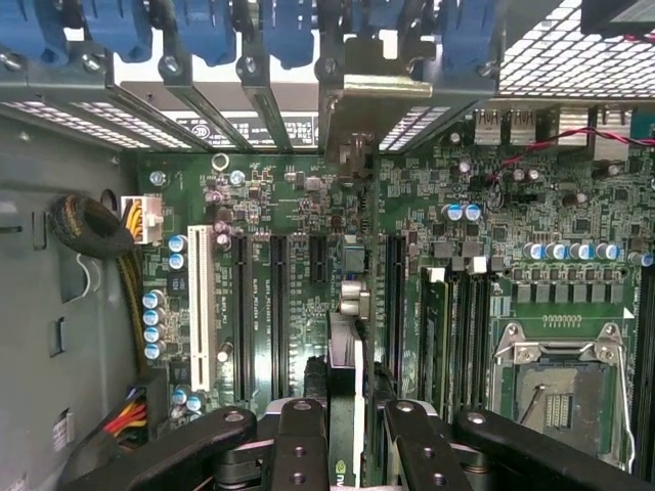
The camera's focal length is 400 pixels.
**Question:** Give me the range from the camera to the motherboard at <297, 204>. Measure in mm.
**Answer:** 215mm

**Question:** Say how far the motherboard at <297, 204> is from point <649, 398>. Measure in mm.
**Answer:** 227mm

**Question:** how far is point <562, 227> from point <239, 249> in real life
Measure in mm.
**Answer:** 174mm

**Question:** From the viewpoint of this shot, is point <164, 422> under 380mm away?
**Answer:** yes

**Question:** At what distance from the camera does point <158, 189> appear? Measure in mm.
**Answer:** 212mm

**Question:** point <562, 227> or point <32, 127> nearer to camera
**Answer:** point <32, 127>

